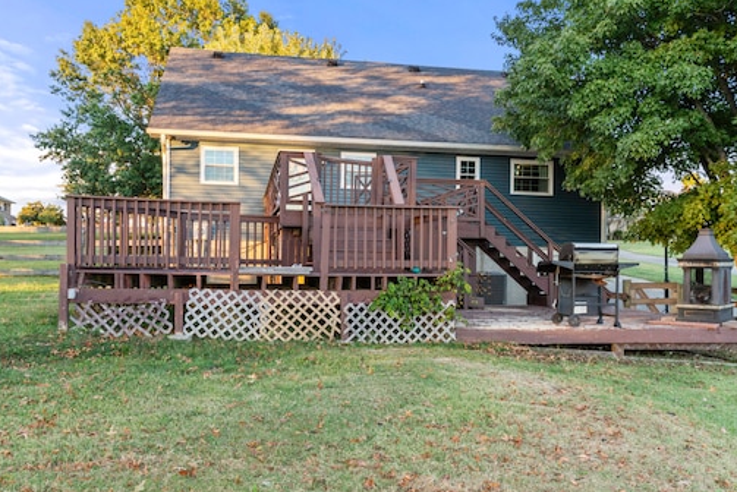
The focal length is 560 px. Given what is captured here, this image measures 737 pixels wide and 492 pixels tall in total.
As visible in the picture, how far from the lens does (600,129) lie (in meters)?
10.3

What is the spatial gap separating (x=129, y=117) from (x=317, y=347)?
21294mm

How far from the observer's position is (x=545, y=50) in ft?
35.8

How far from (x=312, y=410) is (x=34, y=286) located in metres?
10.9

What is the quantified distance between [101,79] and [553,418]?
2868 cm

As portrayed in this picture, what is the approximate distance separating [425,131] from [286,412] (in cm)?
1101

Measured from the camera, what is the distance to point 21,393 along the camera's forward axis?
16.4ft

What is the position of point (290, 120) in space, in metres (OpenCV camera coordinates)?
(-1.99, -3.18, 14.27)

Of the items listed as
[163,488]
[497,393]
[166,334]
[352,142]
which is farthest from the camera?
[352,142]

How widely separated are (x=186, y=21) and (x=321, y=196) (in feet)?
84.8

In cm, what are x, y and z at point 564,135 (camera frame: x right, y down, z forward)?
(420, -236, 1219)

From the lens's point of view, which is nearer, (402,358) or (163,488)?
(163,488)

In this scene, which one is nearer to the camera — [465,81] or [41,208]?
[465,81]

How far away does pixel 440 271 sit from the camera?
27.7 feet

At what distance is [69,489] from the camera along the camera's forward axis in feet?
10.6

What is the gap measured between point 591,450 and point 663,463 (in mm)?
503

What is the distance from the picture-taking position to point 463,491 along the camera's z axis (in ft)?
11.6

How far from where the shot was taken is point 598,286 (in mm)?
9110

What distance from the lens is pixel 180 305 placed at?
25.9ft

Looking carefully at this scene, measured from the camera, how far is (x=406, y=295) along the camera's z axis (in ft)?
26.9

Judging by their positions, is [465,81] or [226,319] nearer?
[226,319]

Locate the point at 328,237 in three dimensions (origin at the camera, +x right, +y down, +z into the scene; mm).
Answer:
(-595, -114, 8265)

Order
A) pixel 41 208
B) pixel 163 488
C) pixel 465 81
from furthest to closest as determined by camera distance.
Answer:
1. pixel 41 208
2. pixel 465 81
3. pixel 163 488
